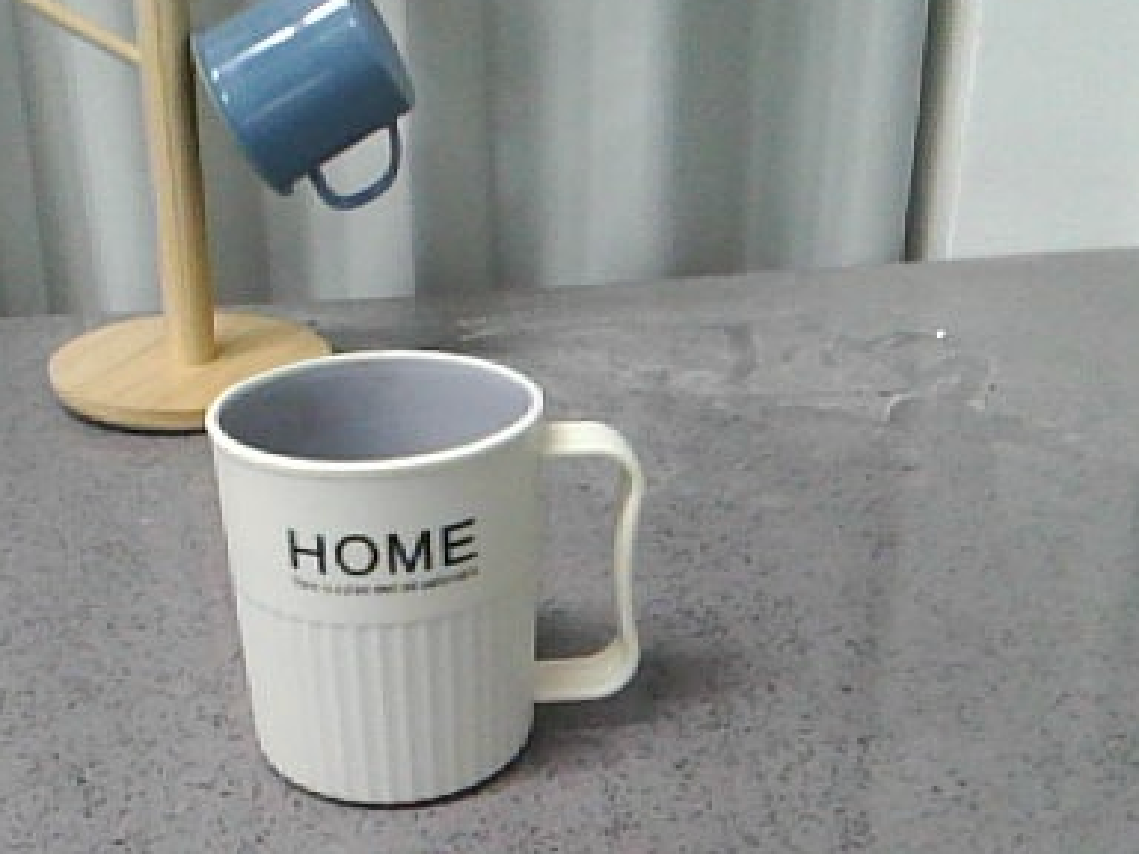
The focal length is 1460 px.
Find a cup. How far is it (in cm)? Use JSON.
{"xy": [378, 472], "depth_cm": 32.7}
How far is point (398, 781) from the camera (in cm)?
37.0
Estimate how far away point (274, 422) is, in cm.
38.7
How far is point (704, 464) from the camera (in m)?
0.565
